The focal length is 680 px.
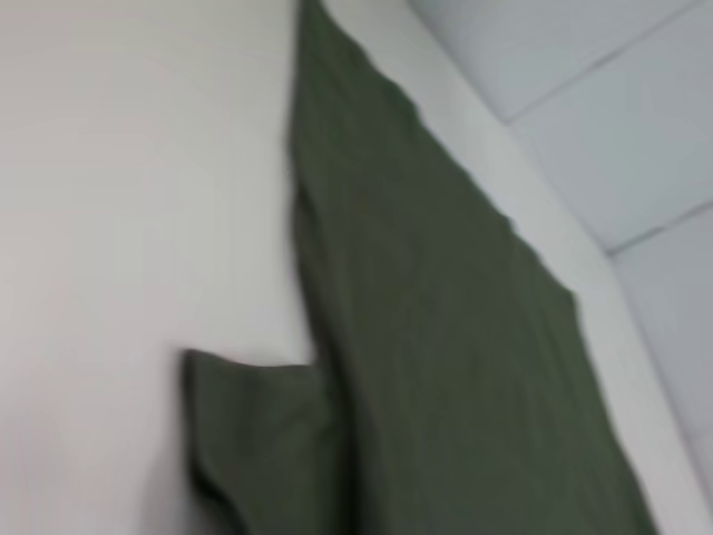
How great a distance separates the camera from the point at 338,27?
0.63m

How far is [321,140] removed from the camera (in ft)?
1.61

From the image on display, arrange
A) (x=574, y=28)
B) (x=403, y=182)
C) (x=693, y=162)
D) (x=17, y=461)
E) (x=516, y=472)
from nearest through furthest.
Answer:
(x=17, y=461)
(x=516, y=472)
(x=403, y=182)
(x=574, y=28)
(x=693, y=162)

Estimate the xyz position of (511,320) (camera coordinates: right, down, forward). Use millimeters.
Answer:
(158, 47, 661)

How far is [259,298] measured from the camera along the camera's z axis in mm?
340

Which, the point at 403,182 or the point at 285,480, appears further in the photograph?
the point at 403,182

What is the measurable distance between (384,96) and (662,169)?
689 mm

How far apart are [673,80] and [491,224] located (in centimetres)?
47.6

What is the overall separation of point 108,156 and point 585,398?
1.940 feet

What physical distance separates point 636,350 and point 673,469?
219mm

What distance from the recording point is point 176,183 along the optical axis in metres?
0.33

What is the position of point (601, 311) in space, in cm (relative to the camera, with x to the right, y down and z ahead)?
(37.9, 5.9, 102.8)

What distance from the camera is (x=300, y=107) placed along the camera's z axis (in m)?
0.49

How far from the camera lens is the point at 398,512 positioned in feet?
1.11

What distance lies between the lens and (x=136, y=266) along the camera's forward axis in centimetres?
28.1

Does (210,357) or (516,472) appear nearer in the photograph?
(210,357)

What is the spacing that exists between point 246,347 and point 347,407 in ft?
0.21

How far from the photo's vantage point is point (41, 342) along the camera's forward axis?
0.23 meters

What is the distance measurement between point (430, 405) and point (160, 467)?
22.4cm

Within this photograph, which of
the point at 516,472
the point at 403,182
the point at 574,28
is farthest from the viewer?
the point at 574,28

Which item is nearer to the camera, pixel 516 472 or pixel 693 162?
pixel 516 472

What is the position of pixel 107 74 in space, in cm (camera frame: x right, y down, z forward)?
(-11.5, -9.4, 32.5)

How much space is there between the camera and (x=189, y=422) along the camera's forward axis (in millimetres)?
264
